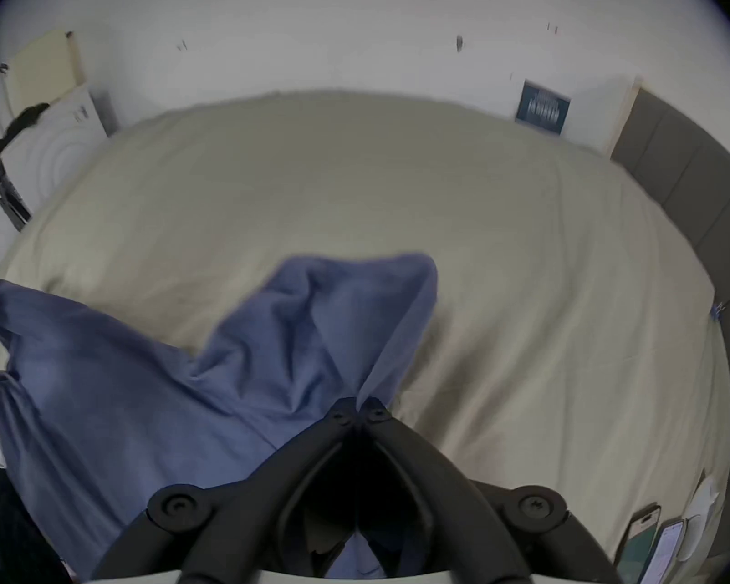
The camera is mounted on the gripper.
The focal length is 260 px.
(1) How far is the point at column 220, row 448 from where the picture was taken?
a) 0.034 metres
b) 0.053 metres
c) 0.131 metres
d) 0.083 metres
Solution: c
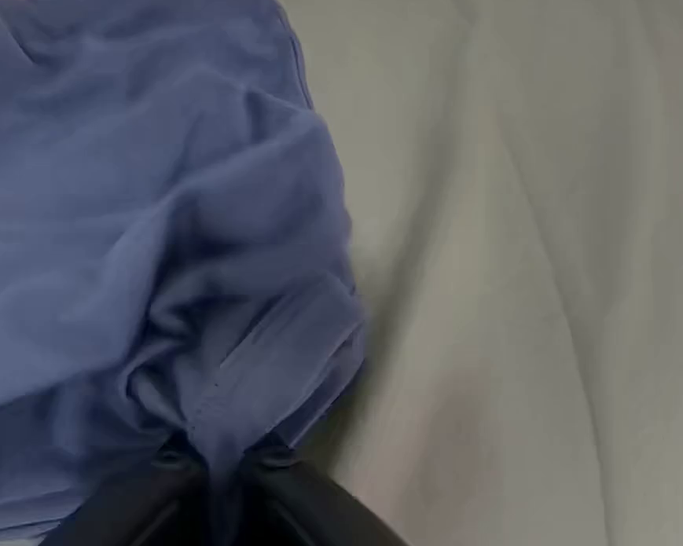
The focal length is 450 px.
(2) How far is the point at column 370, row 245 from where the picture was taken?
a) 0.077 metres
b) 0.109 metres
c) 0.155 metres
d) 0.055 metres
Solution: c
